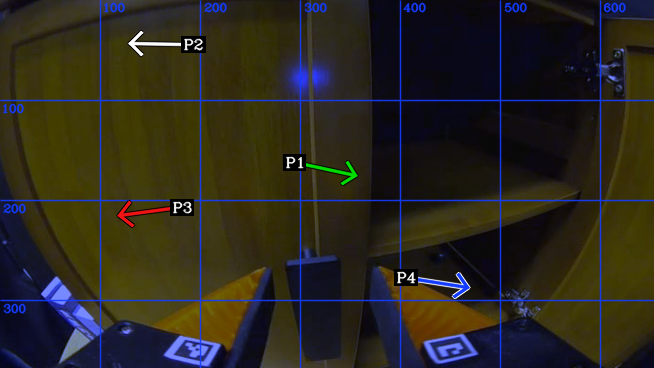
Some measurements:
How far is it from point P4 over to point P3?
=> 51.3 centimetres
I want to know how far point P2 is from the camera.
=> 11.1 centimetres
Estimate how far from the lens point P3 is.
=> 15.6 centimetres
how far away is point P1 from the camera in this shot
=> 16.4 centimetres
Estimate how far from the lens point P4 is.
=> 44.3 centimetres
